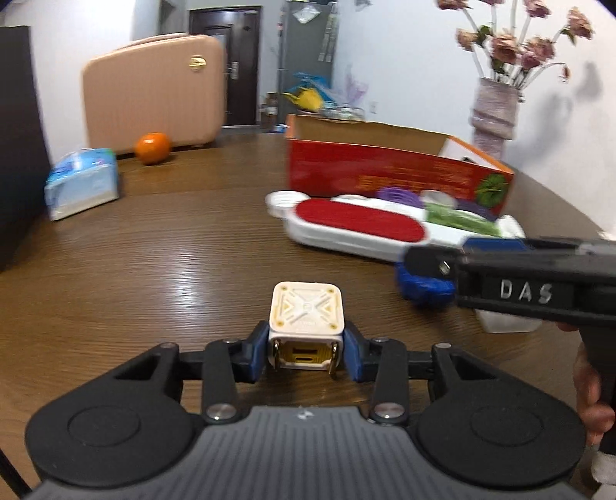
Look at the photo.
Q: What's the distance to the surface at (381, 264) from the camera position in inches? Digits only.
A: 9.5
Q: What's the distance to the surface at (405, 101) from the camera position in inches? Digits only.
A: 54.0
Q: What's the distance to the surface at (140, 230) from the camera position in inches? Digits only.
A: 10.3
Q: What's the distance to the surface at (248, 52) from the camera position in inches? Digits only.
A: 142.9
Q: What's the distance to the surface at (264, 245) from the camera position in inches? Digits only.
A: 10.0
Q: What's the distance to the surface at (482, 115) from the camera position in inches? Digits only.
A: 22.4
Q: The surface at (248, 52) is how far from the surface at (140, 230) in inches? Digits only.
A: 185.1
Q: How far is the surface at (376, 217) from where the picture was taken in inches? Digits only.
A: 9.9
